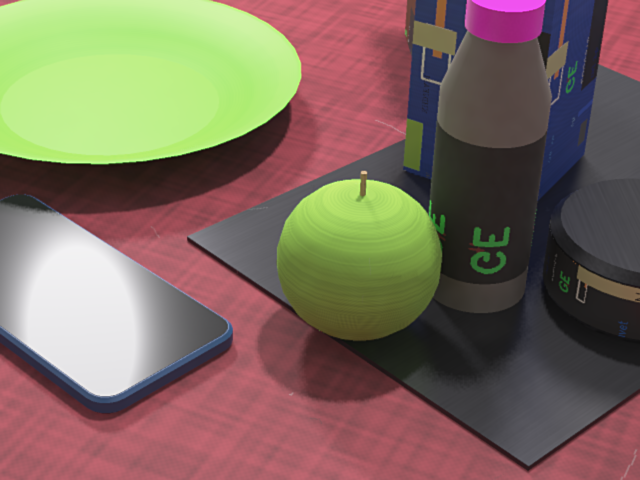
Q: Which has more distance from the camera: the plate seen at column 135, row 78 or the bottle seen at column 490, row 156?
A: the plate
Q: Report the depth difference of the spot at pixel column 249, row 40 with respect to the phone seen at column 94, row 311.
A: 20.0cm
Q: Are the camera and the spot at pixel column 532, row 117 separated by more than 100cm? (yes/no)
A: no
